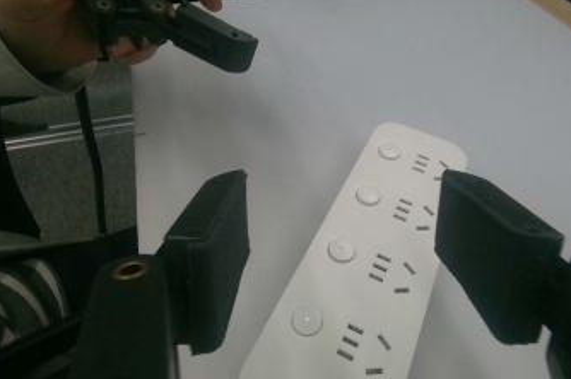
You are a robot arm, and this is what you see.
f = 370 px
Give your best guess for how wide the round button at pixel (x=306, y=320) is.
15 mm
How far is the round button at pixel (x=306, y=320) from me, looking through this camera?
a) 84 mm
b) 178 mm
b
